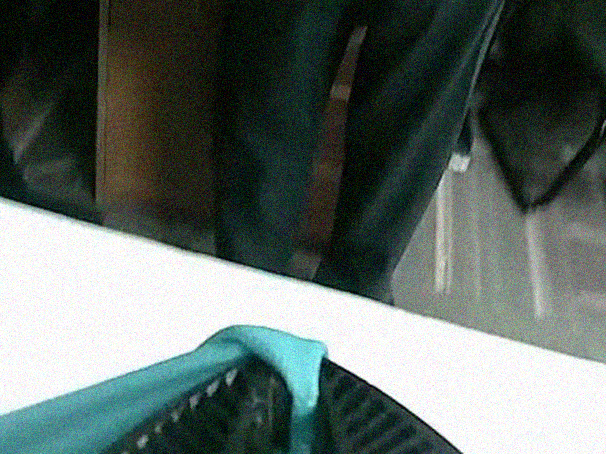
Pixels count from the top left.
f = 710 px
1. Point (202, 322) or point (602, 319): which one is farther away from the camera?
point (602, 319)
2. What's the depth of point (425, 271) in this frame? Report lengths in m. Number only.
1.49
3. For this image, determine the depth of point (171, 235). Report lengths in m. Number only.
1.44
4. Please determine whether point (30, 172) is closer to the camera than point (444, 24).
no
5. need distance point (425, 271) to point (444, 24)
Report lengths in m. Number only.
0.71
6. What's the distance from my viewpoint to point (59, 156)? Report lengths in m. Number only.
1.54
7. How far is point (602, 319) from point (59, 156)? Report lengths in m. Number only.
1.21
